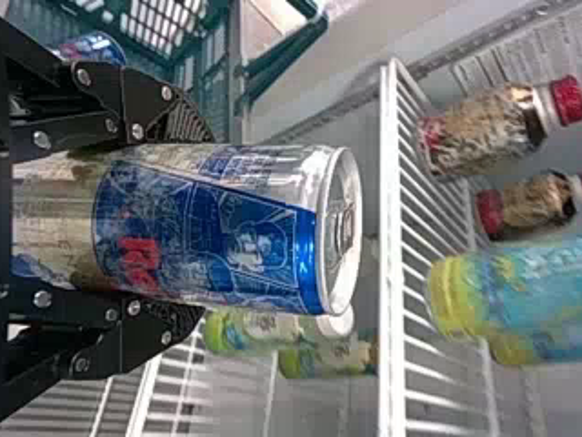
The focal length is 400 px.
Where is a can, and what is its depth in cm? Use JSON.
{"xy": [206, 224], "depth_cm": 11.5}
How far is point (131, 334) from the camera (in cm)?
13.0
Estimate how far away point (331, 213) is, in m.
0.121
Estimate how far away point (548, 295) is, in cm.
24.7
